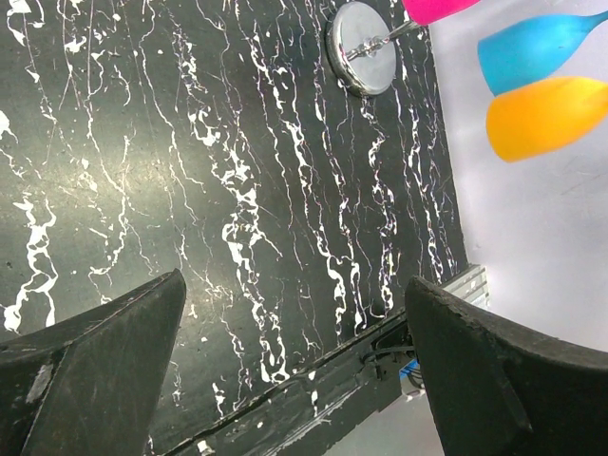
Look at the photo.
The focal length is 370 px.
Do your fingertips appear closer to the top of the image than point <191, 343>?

Yes.

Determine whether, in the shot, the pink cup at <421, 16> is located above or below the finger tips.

Above.

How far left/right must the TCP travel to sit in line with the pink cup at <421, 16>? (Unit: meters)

Right 0.130 m.

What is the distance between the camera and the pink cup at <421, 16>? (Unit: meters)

0.388 m.

